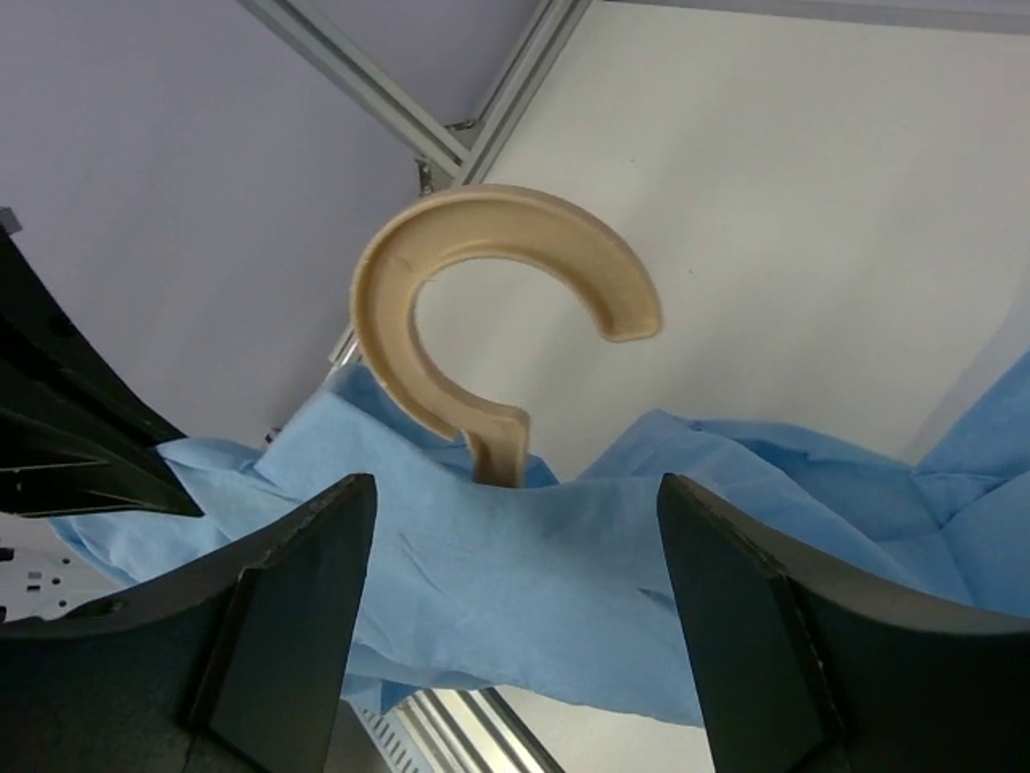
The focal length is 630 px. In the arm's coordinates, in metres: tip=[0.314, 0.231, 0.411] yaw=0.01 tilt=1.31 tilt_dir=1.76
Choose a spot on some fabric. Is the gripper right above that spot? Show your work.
Fabric: pixel (945, 519)
Spot straight below the gripper: (823, 592)
Offset right in the image ≈ 0.086 m
Offset up in the image ≈ 0.041 m
Image right, in the arm's axes = (cos(yaw), sin(yaw)) = (cos(0.01), sin(0.01)) = (1.000, 0.010)
Image up, in the arm's axes = (-sin(yaw), cos(yaw)) = (-0.010, 1.000)
Move = offset right × image right + offset up × image up = 0.086 × (1.000, 0.010) + 0.041 × (-0.010, 1.000) = (0.086, 0.042) m
Target = tip + move = (0.314, 0.231) + (0.086, 0.042) = (0.400, 0.273) m
Length of the move = √(0.086² + 0.042²) = 0.096 m
Lined up (within 0.02 m)? 0.096 ≥ 0.02, so no
